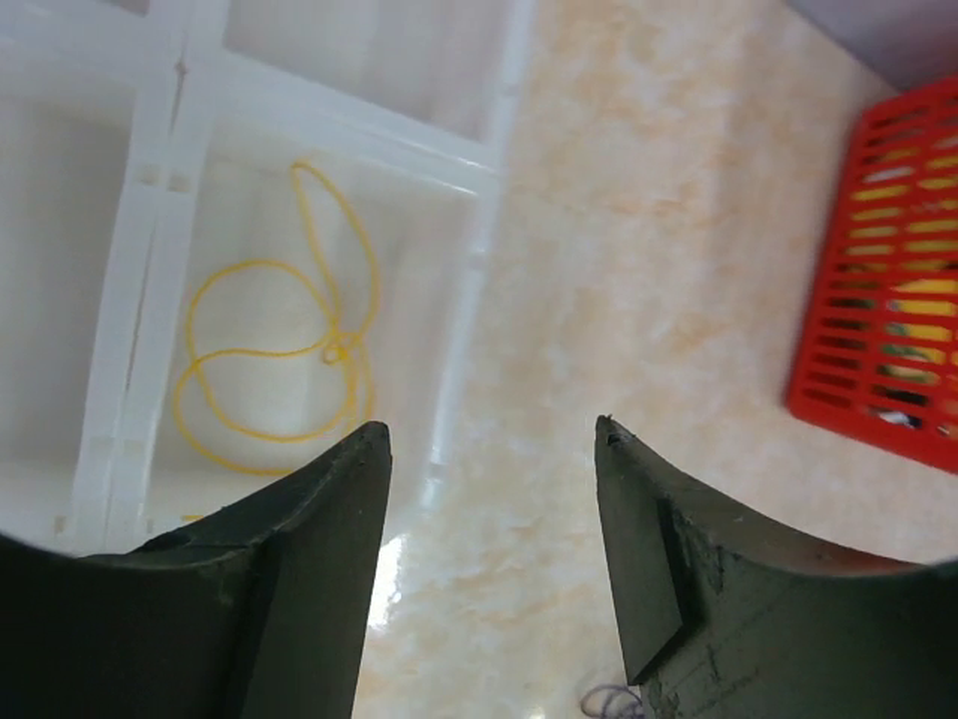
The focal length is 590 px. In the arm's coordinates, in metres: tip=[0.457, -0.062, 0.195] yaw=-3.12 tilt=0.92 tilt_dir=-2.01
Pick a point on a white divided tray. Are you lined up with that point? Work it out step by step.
White divided tray: at (144, 183)
Where the gripper would land if lowered vertically: (326, 375)
Offset right in the image ≈ -0.076 m
Offset up in the image ≈ 0.074 m
Image right, in the arm's axes = (cos(yaw), sin(yaw)) = (cos(-3.12), sin(-3.12)) = (-1.000, -0.022)
Image up, in the arm's axes = (-sin(yaw), cos(yaw)) = (0.022, -1.000)
Move = offset right × image right + offset up × image up = -0.076 × (-1.000, -0.022) + 0.074 × (0.022, -1.000) = (0.078, -0.072) m
New position = tip + move = (0.457, -0.062) + (0.078, -0.072) = (0.535, -0.134) m
Distance to move = √(0.078² + (-0.072)²) = 0.106 m
Lined up (within 0.02 m)? 0.106 ≥ 0.02, so no
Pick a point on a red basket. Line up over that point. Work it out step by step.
Red basket: at (876, 366)
Where the gripper would land if lowered vertically: (326, 375)
Offset right in the image ≈ 0.366 m
Offset up in the image ≈ -0.006 m
Image right, in the arm's axes = (cos(yaw), sin(yaw)) = (cos(-3.12), sin(-3.12)) = (-1.000, -0.022)
Image up, in the arm's axes = (-sin(yaw), cos(yaw)) = (0.022, -1.000)
Move = offset right × image right + offset up × image up = 0.366 × (-1.000, -0.022) + (-0.006) × (0.022, -1.000) = (-0.366, -0.002) m
New position = tip + move = (0.457, -0.062) + (-0.366, -0.002) = (0.091, -0.064) m
Distance to move = √((-0.366)² + (-0.002)²) = 0.366 m
Lined up already (within 0.02 m)? 0.366 ≥ 0.02, so no
